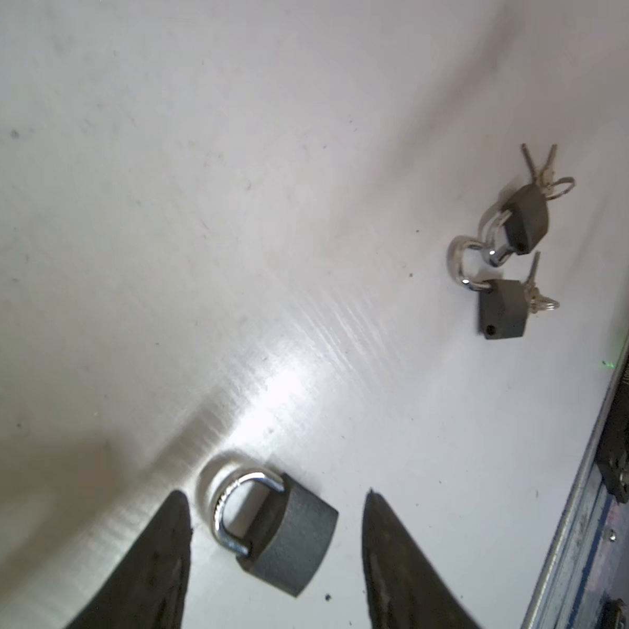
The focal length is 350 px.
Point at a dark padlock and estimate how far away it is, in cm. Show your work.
Pixel: (281, 549)
Opposite edges: (220, 489), (321, 562)
Size in pixels = sqrt((321 - 220)^2 + (562 - 489)^2) = 125 px
Actual size: about 4.7 cm
Distance = focal length * actual size / size in pixels = 350 * 4.7 / 125 = 13.2 cm
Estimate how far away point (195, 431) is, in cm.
11.6
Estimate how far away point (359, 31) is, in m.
0.148
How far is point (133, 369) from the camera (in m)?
0.106
